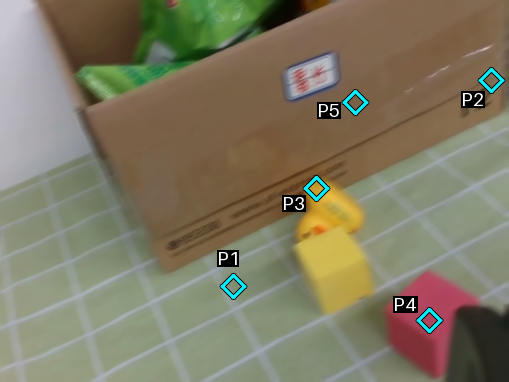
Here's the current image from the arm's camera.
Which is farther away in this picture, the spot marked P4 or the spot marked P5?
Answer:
The spot marked P5
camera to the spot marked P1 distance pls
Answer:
45.7cm
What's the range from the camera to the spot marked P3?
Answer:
45.2cm
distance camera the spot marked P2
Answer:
50.2cm
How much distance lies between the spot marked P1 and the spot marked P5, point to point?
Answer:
15.9cm
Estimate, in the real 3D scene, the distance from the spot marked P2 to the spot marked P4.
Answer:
23.3cm
